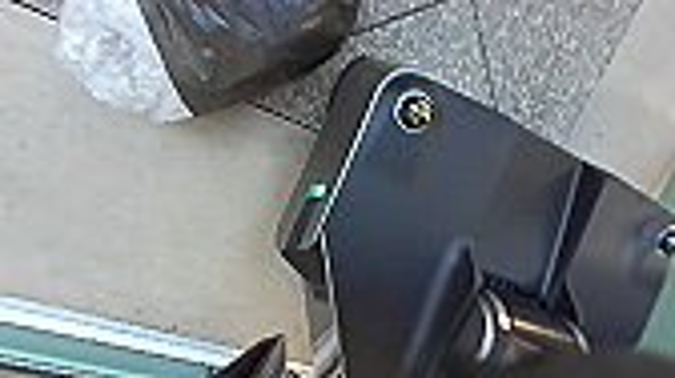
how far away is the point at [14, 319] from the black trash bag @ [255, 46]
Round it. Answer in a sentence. I get 74 cm.
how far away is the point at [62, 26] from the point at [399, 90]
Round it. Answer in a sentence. I get 55 cm.
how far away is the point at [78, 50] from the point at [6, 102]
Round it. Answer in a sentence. I get 18 cm.
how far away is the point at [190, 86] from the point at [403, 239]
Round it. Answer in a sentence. I get 40 cm.
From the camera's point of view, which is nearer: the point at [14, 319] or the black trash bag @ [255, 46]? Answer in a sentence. It looks like the black trash bag @ [255, 46] is nearer.
